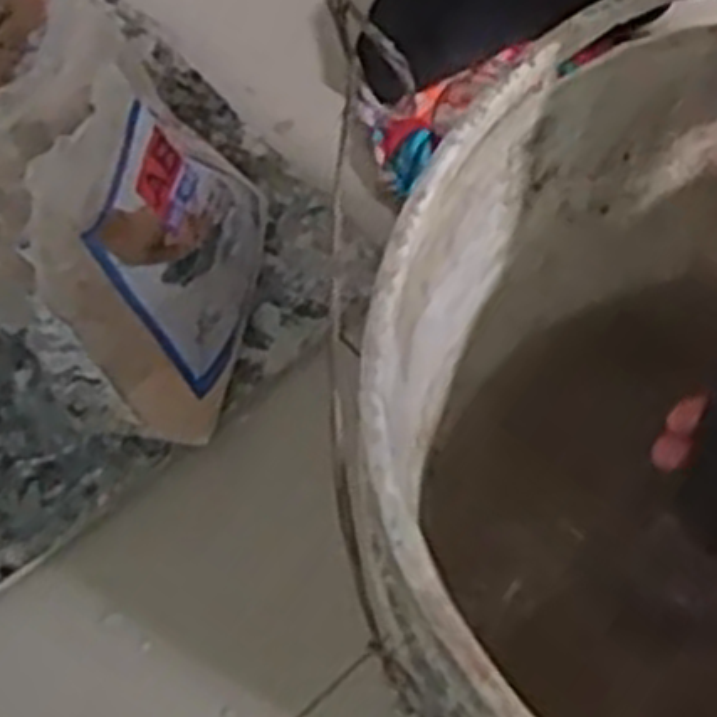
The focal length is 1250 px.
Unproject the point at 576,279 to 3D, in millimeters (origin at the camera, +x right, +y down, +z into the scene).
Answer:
(98, -36, 558)

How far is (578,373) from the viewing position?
0.58m

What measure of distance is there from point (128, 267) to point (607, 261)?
22.1cm

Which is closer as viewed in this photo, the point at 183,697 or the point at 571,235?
the point at 571,235

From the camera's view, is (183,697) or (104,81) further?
(183,697)

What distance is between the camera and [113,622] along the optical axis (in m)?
0.68

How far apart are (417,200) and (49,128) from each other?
0.28m

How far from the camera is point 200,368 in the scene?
672 millimetres

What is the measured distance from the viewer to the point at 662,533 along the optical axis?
1.675ft

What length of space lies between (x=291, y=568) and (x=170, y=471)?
0.09 meters

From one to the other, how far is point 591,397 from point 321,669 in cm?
20.4

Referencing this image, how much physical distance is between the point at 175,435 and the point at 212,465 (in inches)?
1.30

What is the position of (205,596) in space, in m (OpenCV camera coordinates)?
(-0.079, 0.121, 0.682)

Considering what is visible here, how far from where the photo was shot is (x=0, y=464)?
0.71 meters

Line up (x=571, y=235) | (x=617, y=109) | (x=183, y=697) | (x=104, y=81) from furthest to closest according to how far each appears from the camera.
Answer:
(x=183, y=697)
(x=104, y=81)
(x=571, y=235)
(x=617, y=109)

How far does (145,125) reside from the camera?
590 millimetres

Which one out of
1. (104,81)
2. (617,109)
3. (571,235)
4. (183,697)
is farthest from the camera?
(183,697)

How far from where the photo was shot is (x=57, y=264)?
56.8 centimetres

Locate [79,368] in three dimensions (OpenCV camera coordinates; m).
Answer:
(-0.138, 0.003, 0.638)

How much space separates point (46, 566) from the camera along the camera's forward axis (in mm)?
685

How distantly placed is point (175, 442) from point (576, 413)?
0.23 meters

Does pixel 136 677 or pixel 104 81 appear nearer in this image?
pixel 104 81

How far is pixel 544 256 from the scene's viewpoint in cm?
52.8
